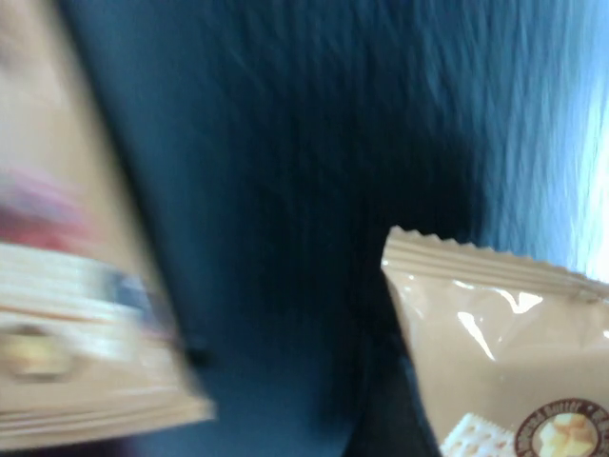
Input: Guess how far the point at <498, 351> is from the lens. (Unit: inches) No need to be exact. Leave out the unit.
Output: 5
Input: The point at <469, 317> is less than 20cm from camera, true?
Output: yes
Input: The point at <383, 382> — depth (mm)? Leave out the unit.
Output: 96
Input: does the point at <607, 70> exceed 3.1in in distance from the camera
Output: yes
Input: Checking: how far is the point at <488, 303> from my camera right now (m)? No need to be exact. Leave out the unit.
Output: 0.11
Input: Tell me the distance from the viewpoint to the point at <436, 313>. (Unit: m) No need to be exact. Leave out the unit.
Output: 0.11
